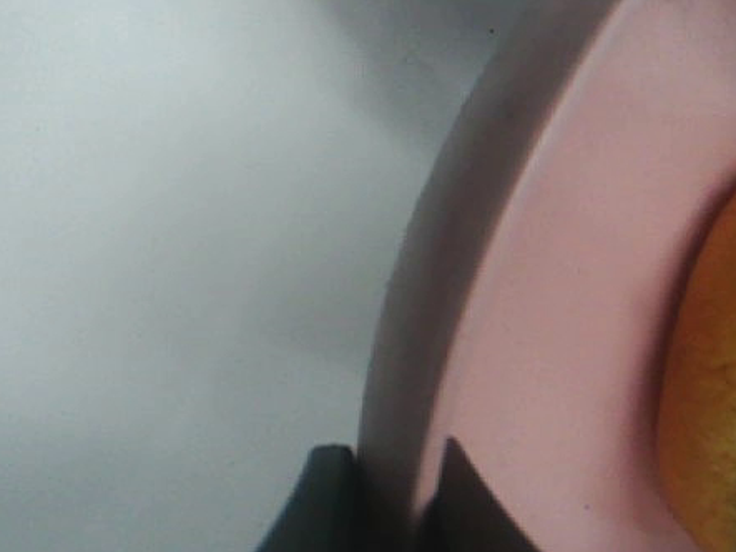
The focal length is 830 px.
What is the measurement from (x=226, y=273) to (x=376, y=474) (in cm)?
16.4

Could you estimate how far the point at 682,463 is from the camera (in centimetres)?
14.9

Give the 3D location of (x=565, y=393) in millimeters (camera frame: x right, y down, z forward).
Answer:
(34, 20, 141)

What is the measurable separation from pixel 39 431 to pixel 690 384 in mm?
170

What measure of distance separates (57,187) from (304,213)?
8.1cm

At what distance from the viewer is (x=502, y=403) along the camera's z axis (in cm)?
13.3

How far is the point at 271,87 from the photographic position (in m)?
0.25

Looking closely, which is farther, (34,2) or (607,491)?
(34,2)

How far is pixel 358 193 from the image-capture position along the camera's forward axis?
0.28 metres

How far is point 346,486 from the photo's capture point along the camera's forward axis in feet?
0.33

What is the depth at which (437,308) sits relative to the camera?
0.305 ft

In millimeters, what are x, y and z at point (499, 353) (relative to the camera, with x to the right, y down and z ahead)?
(21, 12, 131)

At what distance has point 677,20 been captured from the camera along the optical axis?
0.428ft

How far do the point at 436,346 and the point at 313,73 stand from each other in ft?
0.61

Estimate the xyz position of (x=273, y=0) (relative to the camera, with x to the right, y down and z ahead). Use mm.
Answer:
(-28, -81, 247)

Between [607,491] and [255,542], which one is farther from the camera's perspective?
[255,542]

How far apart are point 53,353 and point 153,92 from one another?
7.6 centimetres

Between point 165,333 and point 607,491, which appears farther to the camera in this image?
point 165,333

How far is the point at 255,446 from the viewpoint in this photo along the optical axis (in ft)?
0.92

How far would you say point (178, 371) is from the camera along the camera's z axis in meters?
0.25

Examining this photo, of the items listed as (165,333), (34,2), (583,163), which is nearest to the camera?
(583,163)

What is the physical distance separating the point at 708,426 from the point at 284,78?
6.44 inches

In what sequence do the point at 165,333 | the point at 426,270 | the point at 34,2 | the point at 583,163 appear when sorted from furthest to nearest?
the point at 165,333
the point at 34,2
the point at 583,163
the point at 426,270
